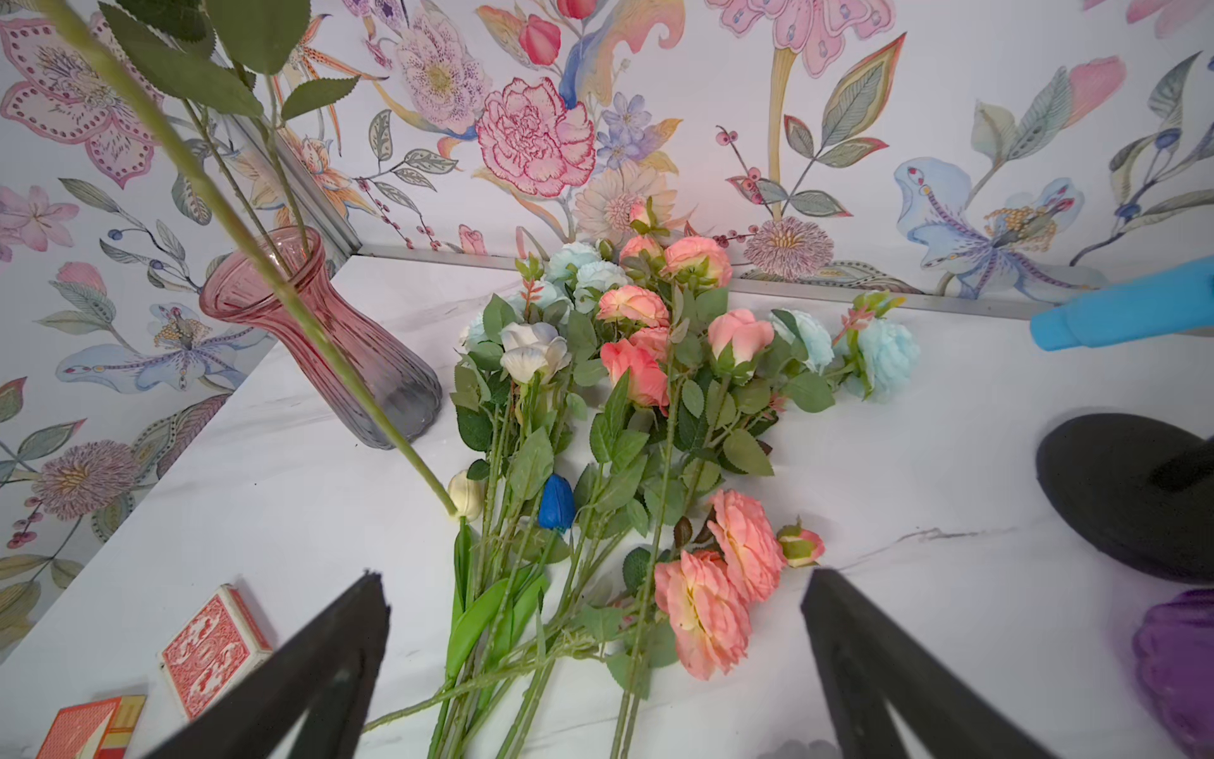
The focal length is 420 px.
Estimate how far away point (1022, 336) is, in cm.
39.1
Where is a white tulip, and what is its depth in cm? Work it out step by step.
Location: (537, 351)
Opposite edges: (503, 354), (567, 352)
Apparent span = sqrt((567 - 503)**2 + (354 - 352)**2) = 64 px
Real span ~ 6.1 cm
Distance from the camera = focal length * real span / apparent span = 420 * 6.1 / 64 = 40.0 cm
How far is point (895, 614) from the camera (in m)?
0.300
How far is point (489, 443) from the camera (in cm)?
42.2
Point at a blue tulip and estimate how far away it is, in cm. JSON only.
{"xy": [558, 510], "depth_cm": 36.4}
